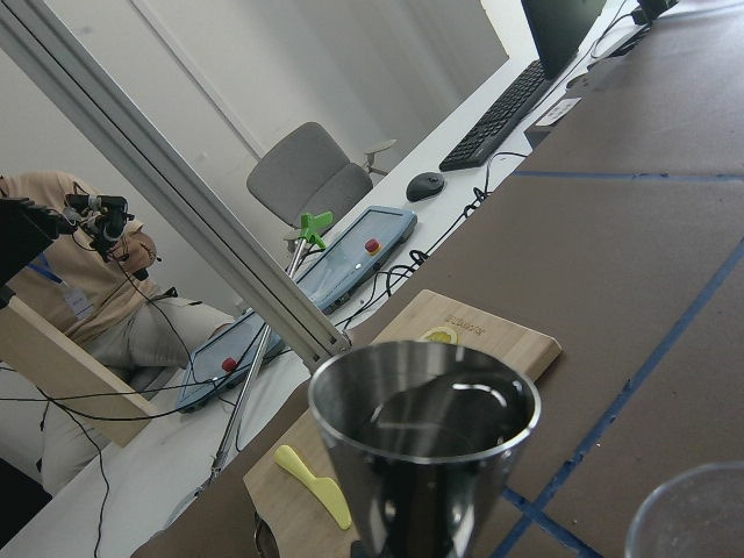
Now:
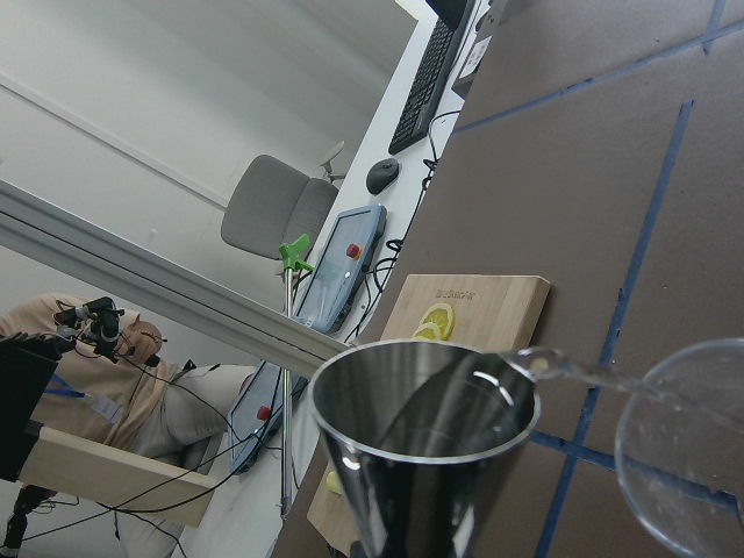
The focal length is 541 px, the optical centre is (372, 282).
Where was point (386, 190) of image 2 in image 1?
[424, 201]
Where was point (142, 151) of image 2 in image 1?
[202, 74]
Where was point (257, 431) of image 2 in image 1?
[216, 379]
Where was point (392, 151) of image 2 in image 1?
[443, 168]
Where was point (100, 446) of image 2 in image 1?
[60, 335]
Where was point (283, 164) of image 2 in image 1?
[330, 139]
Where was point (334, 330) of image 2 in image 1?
[326, 313]
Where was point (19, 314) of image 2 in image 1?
[29, 181]
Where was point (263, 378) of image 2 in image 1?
[239, 331]
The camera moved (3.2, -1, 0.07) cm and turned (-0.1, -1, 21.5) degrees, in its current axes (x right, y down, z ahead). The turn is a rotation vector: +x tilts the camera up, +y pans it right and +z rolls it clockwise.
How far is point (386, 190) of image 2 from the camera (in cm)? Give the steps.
In image 1: (424, 201)
Lens distortion: small
Corrected for the turn = (424, 201) rotated by (0.1, 1, -21.5) degrees = (400, 185)
Shift in x = 400 − 386 = 14 px
Pixels from centre = 400 − 372 = 28 px
Depth = (focal length × move right − pixels from centre × move ahead) ÷ shift = (541 × 3.2 − 28 × 0.07) ÷ 14 = (1731.2 − 1.96) ÷ 14 = 1729.24 ÷ 14 = 123.5 cm
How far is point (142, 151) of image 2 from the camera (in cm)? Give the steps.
In image 1: (202, 74)
Lens distortion: small
Corrected for the turn = (202, 74) rotated by (0.1, 1, -21.5) degrees = (148, 149)
Shift in x = 148 − 142 = 6 px, too small to triangulate
Estimated depth ≈ 247.1 cm
